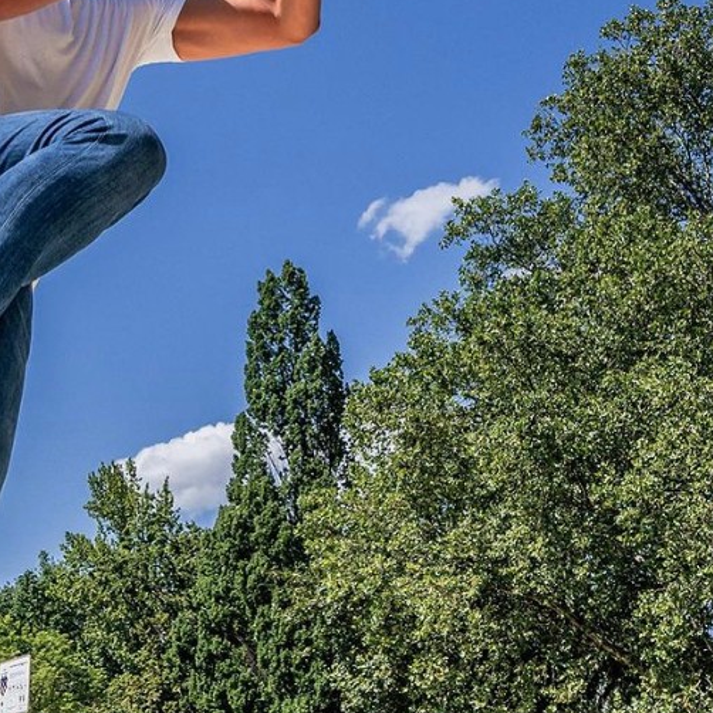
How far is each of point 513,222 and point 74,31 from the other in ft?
98.1

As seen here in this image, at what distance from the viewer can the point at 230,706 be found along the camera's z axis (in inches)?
1515

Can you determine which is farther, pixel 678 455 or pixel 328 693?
pixel 328 693

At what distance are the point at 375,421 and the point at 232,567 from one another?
41.4ft

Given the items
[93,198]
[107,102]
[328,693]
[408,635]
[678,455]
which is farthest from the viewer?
[328,693]

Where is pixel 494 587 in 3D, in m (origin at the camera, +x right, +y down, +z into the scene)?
(2.73, 4.60, 25.91)

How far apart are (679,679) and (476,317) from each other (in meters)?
9.13

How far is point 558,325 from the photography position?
2689cm

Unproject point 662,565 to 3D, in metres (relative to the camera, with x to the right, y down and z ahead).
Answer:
(5.51, 3.81, 23.88)

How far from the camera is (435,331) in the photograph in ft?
100

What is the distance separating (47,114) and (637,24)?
30.9 meters

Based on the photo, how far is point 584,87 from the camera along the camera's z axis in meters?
31.9

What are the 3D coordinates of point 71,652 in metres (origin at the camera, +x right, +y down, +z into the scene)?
(-11.15, 11.62, 49.40)

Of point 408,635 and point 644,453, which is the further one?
point 408,635

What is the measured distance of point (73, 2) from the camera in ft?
9.17

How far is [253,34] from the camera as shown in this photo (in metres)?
3.17

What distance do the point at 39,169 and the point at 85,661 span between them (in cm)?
4845

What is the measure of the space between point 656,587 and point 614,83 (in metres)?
12.2

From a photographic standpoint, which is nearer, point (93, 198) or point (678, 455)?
point (93, 198)

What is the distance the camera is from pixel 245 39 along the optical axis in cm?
316

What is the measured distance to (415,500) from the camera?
27674 mm

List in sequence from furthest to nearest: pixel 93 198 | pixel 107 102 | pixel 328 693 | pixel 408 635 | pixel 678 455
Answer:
1. pixel 328 693
2. pixel 408 635
3. pixel 678 455
4. pixel 107 102
5. pixel 93 198

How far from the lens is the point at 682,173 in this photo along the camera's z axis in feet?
102
